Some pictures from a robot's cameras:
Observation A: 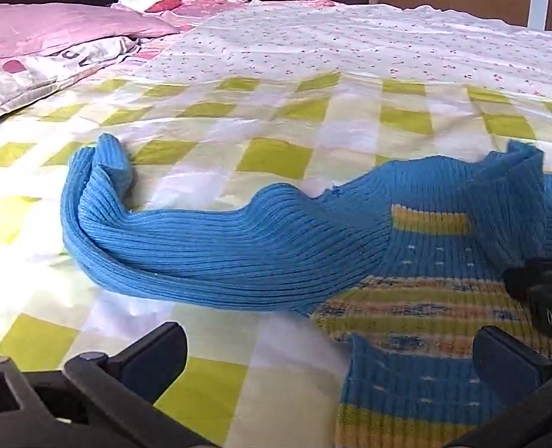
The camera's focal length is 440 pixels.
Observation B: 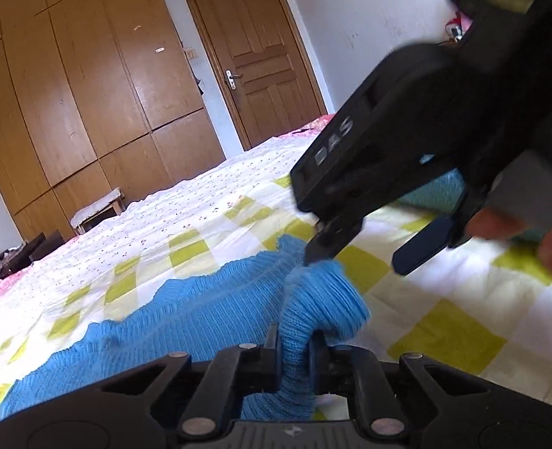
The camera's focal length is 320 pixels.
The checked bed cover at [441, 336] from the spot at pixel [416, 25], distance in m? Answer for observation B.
2.172
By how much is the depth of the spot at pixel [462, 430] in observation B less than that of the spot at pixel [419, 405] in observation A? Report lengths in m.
0.140
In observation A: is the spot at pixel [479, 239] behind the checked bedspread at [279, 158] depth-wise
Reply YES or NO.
NO
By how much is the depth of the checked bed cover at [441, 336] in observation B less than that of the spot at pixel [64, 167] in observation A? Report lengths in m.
0.222
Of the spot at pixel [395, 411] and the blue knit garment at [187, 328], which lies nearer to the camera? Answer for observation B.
spot at pixel [395, 411]
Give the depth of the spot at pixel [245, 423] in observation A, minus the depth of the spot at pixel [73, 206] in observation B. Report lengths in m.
-1.787
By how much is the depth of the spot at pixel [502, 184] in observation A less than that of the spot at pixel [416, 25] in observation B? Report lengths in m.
1.394
